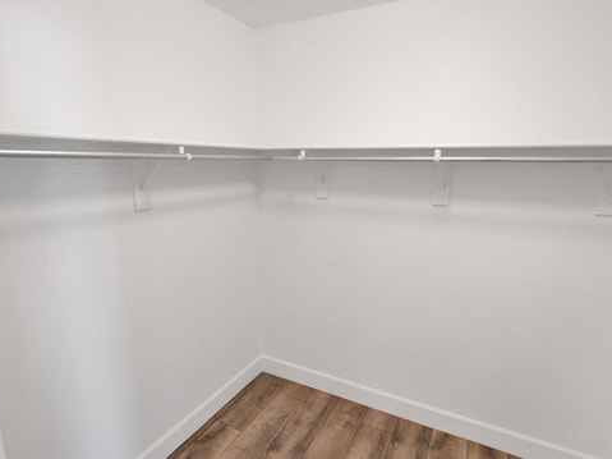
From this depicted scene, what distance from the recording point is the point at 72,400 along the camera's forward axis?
1372 millimetres

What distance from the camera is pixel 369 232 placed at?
6.54ft

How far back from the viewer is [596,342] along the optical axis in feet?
5.22

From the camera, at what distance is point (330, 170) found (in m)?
2.04

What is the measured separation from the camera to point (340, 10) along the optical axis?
1816 millimetres

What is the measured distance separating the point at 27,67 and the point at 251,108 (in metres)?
1.16

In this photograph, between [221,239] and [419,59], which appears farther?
[221,239]

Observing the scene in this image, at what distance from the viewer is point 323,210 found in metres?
2.10

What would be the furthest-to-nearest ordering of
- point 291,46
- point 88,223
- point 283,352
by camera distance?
point 283,352, point 291,46, point 88,223

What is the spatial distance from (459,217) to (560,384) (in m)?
0.90

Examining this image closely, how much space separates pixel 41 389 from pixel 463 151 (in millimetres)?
1986

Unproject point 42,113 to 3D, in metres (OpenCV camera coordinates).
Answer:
(-0.87, -0.39, 1.19)

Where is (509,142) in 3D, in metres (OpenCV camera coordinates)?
(0.88, -0.38, 1.54)

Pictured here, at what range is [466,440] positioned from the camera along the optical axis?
1.92 m

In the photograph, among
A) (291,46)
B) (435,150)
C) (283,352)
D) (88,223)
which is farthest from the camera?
(283,352)

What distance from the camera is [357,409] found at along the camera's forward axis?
215 cm

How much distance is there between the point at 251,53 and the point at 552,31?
4.86 ft

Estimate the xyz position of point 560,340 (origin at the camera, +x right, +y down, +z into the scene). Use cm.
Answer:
(118, 51, 165)

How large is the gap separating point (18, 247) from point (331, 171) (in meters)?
1.44

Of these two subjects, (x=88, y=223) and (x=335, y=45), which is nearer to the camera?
(x=88, y=223)

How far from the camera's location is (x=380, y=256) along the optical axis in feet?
6.53

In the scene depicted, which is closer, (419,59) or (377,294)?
(419,59)

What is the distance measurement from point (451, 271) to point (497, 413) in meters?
0.77
